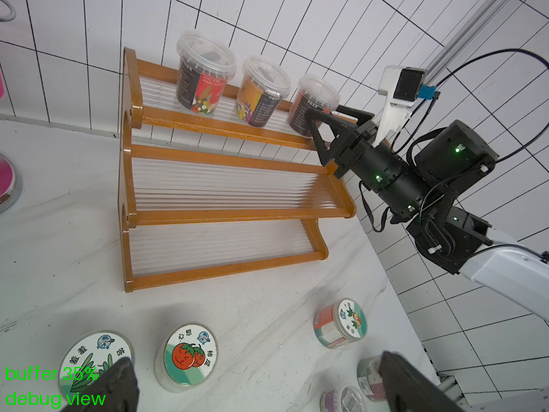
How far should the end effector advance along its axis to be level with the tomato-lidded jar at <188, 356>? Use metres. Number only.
0.175

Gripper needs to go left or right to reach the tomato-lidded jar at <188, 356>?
left

